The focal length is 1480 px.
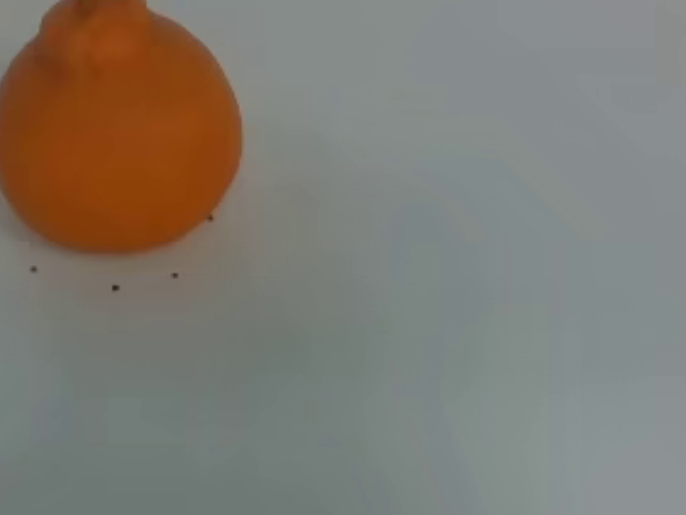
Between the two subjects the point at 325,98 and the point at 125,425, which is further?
the point at 325,98

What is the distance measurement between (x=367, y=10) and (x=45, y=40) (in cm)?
16.4

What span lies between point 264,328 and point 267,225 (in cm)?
4.6

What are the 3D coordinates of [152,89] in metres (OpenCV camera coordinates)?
(-0.059, -0.052, 0.462)

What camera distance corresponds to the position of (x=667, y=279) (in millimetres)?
503

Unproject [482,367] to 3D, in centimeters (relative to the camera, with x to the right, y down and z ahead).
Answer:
(4.3, 3.4, 46.5)

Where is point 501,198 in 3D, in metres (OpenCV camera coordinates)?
(0.054, -0.020, 0.522)

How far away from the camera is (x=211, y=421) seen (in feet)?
1.435

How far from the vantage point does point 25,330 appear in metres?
0.453

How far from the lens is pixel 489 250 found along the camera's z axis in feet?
1.650

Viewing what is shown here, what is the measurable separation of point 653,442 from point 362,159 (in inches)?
5.69

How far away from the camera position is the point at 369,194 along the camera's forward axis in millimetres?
516

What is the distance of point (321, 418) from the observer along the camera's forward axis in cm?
44.3

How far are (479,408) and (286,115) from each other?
14.4cm

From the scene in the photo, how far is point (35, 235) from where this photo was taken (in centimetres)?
48.3

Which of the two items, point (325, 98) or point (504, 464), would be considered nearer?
point (504, 464)

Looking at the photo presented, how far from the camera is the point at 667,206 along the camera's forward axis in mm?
529

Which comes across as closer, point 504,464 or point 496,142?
point 504,464

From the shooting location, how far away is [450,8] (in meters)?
0.597

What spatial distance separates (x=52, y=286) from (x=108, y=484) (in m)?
0.080

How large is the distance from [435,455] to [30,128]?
0.162 metres
